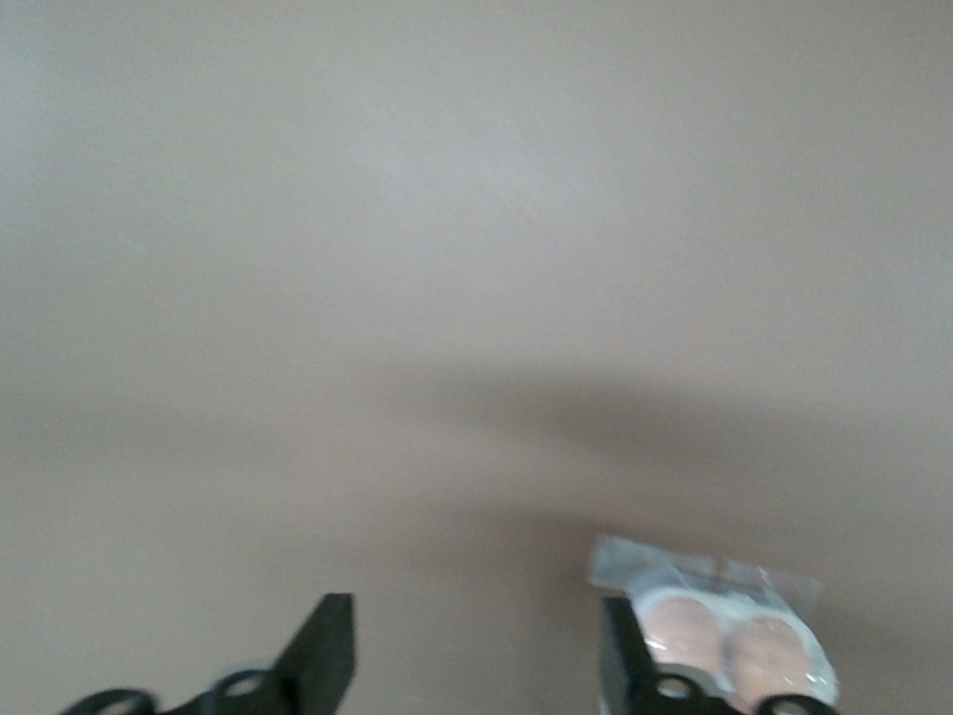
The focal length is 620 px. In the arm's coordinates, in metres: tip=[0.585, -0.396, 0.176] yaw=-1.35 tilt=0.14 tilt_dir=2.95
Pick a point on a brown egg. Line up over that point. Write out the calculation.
Brown egg: pixel (768, 658)
Going straight down, the gripper lands at: (515, 430)
Gap right in the image ~ 0.128 m
Gap up in the image ~ -0.104 m
Image right, in the arm's axes = (cos(yaw), sin(yaw)) = (cos(-1.35), sin(-1.35)) = (0.219, -0.976)
Image up, in the arm's axes = (-sin(yaw), cos(yaw)) = (0.976, 0.219)
Move = gap right * image right + gap up * image up = 0.128 * (0.219, -0.976) + (-0.104) * (0.976, 0.219) = (-0.073, -0.148) m
Target = tip + move = (0.585, -0.396) + (-0.073, -0.148) = (0.512, -0.544) m
Length of the move = sqrt((-0.073)**2 + (-0.148)**2) = 0.165 m
Lined up before the move (within 0.02 m)? 0.165 >= 0.02, so no
